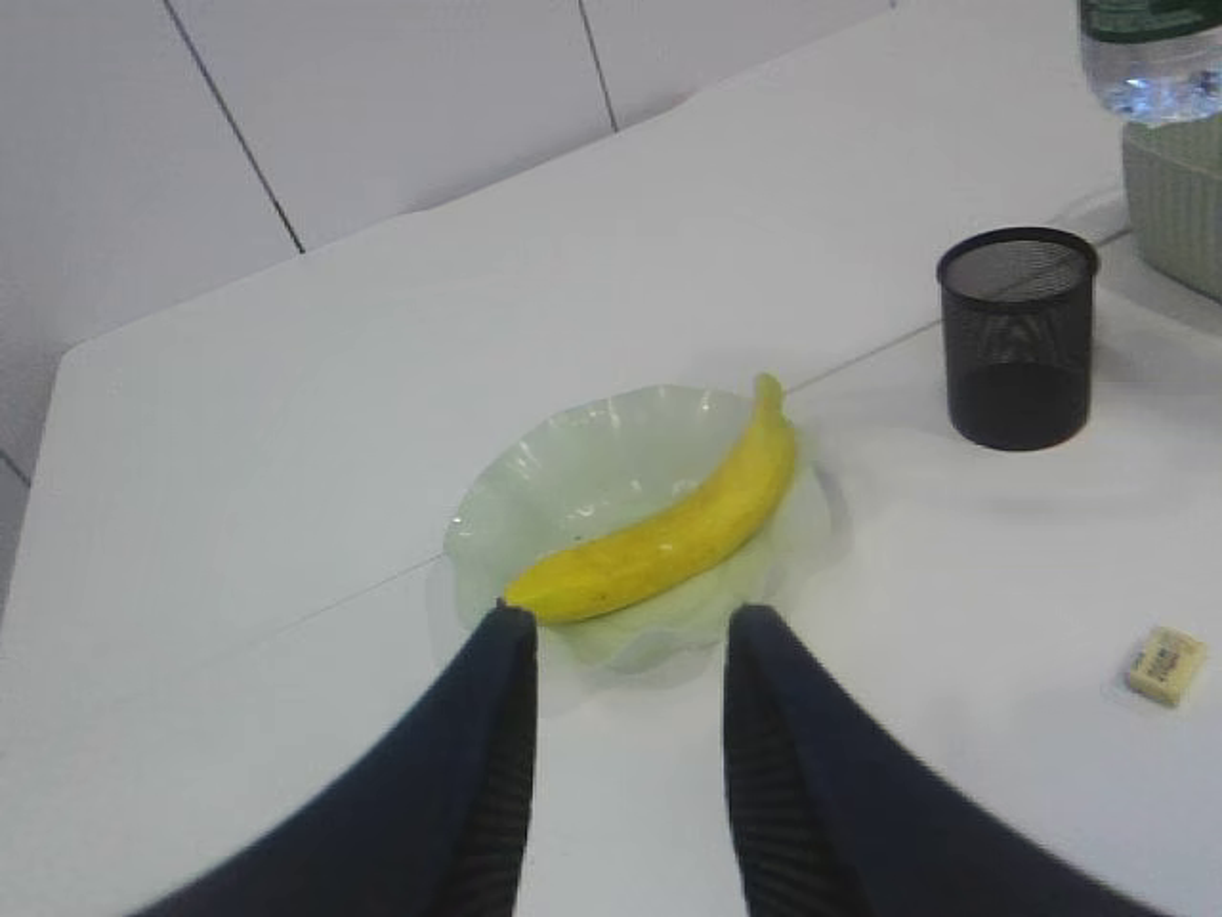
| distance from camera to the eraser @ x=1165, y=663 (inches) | 16 |
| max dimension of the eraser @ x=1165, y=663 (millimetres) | 34 |
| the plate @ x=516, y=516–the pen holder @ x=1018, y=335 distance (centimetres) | 30 |
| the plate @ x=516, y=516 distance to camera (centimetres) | 57 |
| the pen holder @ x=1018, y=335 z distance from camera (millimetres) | 505 |
